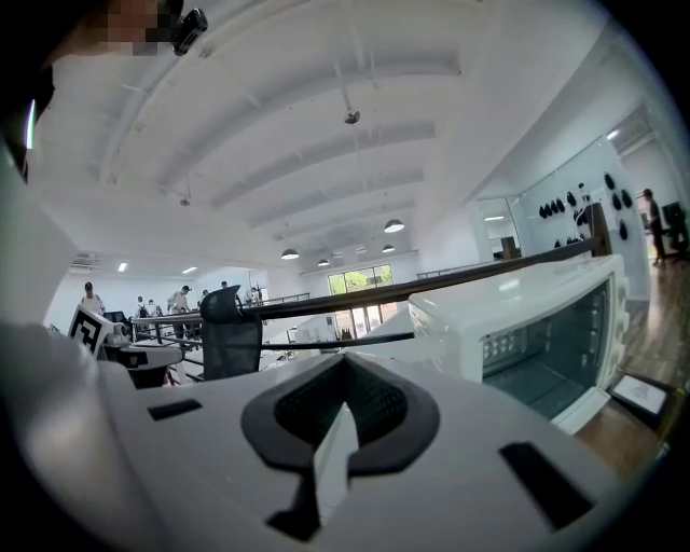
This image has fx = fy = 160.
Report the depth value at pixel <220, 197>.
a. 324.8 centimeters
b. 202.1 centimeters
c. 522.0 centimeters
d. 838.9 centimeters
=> a. 324.8 centimeters
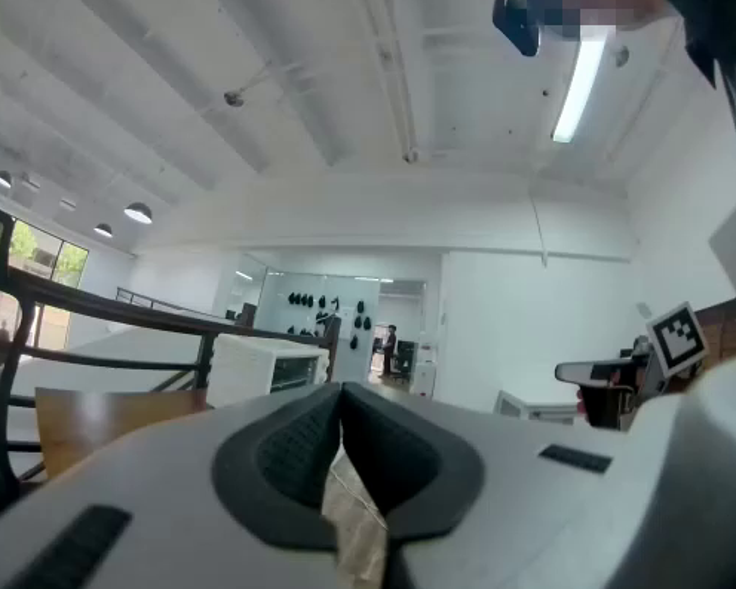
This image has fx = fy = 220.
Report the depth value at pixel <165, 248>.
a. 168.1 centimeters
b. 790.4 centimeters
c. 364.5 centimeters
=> c. 364.5 centimeters
